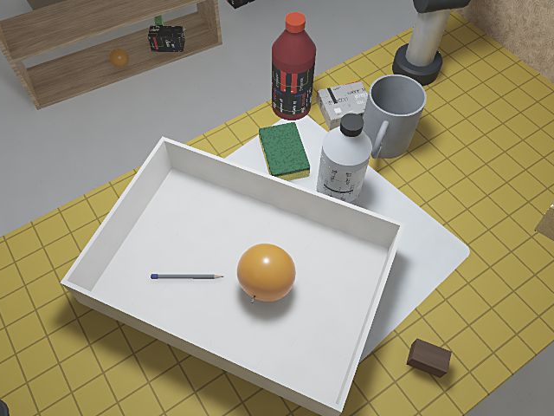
Input: Please report the distance between the lens and the point at (234, 345). Roughly is fine.
Output: About 648 millimetres
Input: What's the distance to the pencil at (184, 276) from the camera position? Roughly is fine.
Output: About 691 millimetres
Input: So how far away from us is the block at (428, 358) in this picture? Roughly is fine.
Output: About 616 millimetres
Input: What distance is the box at (341, 102) from the camera at? Roughly is fine.
Output: About 839 millimetres
Input: I need to know which is nearer the camera, the point at (59, 368) or the point at (250, 125).
Output: The point at (59, 368)
Input: What distance separates the point at (48, 200) from the camera? Roughly is fine.
Output: About 1538 millimetres
